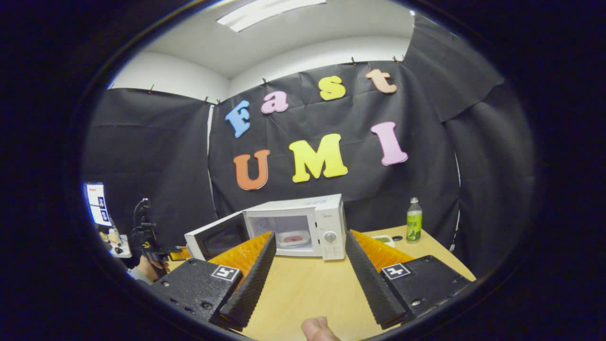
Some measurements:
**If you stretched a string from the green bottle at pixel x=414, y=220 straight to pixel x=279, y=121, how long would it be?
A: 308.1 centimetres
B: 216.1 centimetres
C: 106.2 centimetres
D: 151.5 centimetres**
C

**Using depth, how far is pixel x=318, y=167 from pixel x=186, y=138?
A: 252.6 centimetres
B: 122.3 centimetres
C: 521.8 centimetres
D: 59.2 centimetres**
B

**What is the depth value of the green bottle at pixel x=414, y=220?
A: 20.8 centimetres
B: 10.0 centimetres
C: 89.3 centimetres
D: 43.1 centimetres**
D

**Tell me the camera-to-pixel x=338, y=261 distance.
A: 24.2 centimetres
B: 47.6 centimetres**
B

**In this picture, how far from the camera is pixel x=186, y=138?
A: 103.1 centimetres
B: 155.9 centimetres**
A

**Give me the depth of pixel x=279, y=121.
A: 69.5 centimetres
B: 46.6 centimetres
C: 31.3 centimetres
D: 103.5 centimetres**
D

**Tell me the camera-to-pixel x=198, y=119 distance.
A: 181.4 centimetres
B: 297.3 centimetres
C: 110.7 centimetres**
C

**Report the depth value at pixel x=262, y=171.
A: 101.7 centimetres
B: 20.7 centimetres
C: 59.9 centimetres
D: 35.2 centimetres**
A

